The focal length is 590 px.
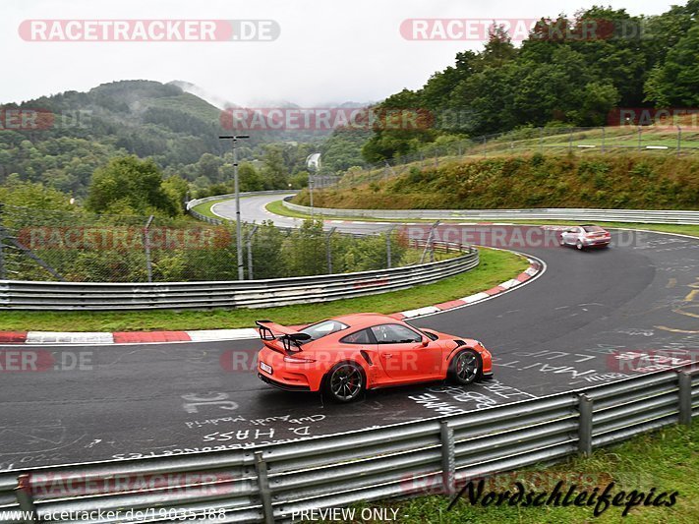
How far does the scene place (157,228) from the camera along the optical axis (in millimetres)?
17411

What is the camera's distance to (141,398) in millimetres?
9374

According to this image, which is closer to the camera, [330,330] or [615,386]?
[615,386]

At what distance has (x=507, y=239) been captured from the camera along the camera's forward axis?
3582cm

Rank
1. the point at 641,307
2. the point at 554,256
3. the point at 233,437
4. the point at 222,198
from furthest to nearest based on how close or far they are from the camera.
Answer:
1. the point at 222,198
2. the point at 554,256
3. the point at 641,307
4. the point at 233,437

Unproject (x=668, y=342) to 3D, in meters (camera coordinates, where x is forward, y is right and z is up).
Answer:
(12.72, 6.84, -1.73)

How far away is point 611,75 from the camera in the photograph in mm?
79015

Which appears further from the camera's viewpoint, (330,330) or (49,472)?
(330,330)

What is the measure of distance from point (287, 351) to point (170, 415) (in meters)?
1.94

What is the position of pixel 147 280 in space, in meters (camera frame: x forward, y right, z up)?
(16.68, -5.72, -0.53)

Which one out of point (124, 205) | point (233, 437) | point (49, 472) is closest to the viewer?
point (49, 472)

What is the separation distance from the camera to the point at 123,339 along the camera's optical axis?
13.1m

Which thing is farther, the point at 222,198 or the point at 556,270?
the point at 222,198

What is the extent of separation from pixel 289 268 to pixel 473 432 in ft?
44.5

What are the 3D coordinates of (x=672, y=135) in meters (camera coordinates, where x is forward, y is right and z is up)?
(51.21, 27.98, 10.97)

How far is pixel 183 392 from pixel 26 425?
2.33m

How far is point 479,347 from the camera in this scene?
33.8 feet

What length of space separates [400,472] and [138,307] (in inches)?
445

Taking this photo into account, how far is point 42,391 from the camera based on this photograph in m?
9.61

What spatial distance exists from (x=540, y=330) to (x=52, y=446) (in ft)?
34.3

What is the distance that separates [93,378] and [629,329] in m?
11.6

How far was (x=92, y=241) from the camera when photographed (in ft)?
56.5

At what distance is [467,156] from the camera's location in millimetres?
57526
